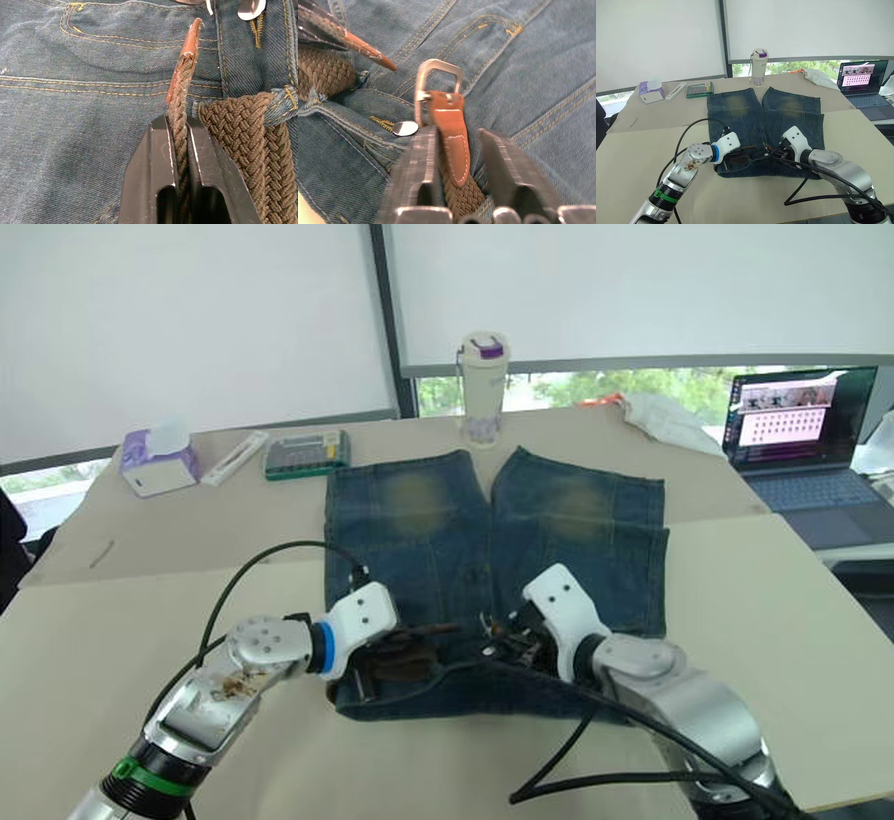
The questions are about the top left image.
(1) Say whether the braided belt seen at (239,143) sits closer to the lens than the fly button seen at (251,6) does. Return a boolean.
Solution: True
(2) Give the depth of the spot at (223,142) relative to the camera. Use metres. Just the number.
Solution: 0.088
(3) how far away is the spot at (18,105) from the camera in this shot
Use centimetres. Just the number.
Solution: 15.4
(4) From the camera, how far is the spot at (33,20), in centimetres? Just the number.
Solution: 19.2
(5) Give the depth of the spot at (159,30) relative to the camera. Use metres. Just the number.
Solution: 0.143
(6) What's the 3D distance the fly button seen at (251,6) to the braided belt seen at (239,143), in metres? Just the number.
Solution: 0.076
